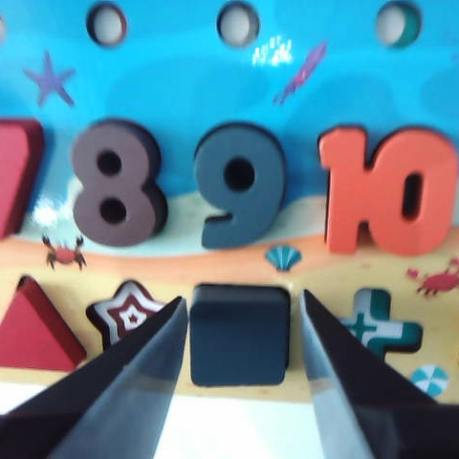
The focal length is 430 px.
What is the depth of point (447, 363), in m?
0.15
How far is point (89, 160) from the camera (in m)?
0.13
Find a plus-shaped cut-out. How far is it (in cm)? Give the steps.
Position in the image: (379, 321)
Edges: (355, 296), (408, 352)
Size in pixels = sqrt((408 - 355)**2 + (352 - 296)**2) = 77 px
True size ~ 2.7 cm
Distance from the camera = focal length * true size / size in pixels = 430 * 2.7 / 77 = 15.1 cm
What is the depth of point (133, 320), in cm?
15.5
